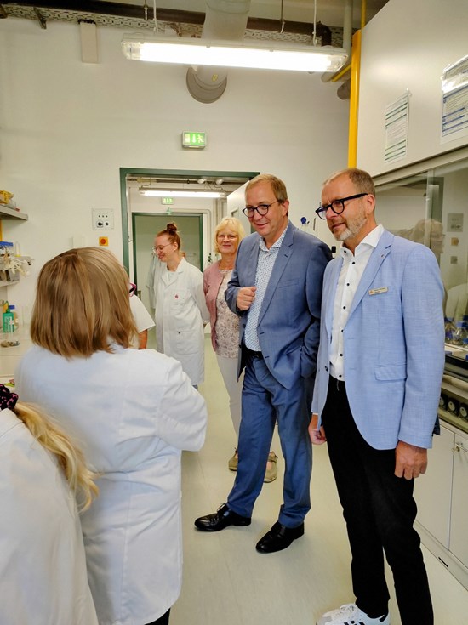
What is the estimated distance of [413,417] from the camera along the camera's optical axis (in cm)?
119

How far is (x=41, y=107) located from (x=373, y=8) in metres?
3.02

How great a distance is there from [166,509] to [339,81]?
416 centimetres

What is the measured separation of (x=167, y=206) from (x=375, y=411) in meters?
7.03

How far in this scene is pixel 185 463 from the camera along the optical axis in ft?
9.05

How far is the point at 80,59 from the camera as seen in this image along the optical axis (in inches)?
140

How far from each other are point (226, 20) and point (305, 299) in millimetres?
2095

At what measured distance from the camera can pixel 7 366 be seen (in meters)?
2.21

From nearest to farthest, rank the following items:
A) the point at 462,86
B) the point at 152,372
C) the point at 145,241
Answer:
the point at 152,372
the point at 462,86
the point at 145,241

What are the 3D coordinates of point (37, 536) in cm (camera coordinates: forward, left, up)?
(59, 29, -33)

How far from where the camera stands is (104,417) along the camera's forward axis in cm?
93

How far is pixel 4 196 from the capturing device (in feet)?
10.2

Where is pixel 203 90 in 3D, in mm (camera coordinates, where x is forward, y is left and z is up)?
(3643, 274, 2015)

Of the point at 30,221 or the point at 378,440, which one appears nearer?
the point at 378,440

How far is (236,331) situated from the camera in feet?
8.32

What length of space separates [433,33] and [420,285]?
4.56ft

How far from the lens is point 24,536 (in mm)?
575

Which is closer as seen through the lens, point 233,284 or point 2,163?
point 233,284

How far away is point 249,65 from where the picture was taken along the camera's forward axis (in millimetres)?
2570

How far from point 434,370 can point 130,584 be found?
3.30 feet

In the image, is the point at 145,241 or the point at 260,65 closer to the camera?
the point at 260,65

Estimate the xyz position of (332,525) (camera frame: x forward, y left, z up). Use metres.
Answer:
(2.10, -0.51, -1.11)

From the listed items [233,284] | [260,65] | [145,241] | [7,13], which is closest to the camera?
[233,284]
